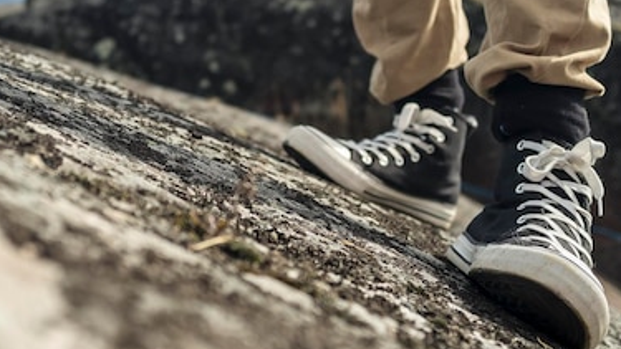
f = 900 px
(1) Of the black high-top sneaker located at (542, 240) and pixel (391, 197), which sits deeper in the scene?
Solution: Pixel (391, 197)
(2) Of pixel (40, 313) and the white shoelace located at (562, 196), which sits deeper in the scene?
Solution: The white shoelace located at (562, 196)
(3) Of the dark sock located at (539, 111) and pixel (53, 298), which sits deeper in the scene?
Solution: The dark sock located at (539, 111)
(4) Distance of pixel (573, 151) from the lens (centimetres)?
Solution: About 85.9 centimetres
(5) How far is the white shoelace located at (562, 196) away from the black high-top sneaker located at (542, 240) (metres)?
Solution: About 0.078 metres
